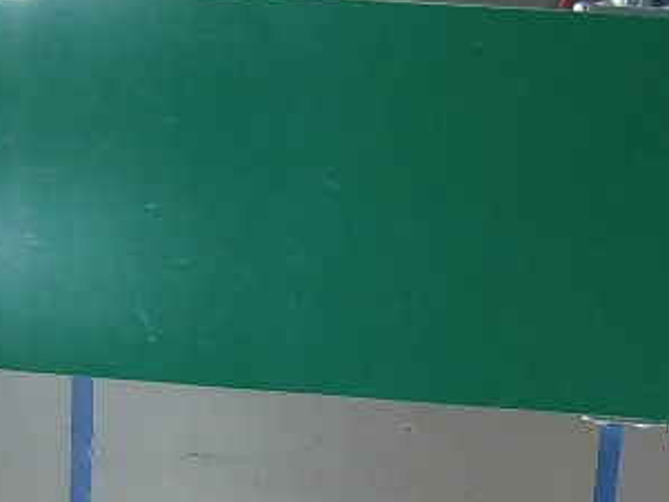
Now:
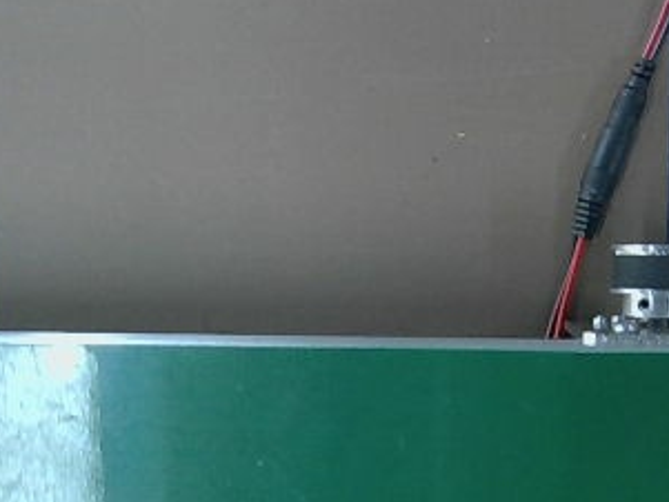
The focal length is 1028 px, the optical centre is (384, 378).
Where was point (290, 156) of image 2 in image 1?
out of view
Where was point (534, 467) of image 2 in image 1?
[532, 103]
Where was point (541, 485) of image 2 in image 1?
[536, 117]
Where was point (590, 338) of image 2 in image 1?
[579, 7]
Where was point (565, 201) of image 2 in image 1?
out of view
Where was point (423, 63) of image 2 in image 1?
out of view
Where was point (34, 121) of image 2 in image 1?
out of view
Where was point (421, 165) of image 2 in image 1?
out of view
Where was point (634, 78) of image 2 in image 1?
out of view
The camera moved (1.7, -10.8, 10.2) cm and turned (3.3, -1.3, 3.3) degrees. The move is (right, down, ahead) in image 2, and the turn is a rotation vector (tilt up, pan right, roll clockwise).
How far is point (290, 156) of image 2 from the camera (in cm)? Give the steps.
Match in image 1: out of view, so can't triangulate
Depth ≈ 34.6 cm
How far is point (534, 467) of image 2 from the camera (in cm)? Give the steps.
Match in image 1: (532, 103)
Lens distortion: small
Corrected for the turn = (532, 103) rotated by (-3.3, 1.3, -3.3) degrees = (539, 156)
Shift in y = 156 - 467 = -311 px
Pixels from centre = 156 - 378 = -222 px
Depth = (focal length × move down - pixels from centre × move ahead) / shift = (1028 × (-10.8) - (-222) × 10.2) / (-311) = (-11102.4 - (-2264.4)) / (-311) = -8838 / (-311) = 28.4 cm
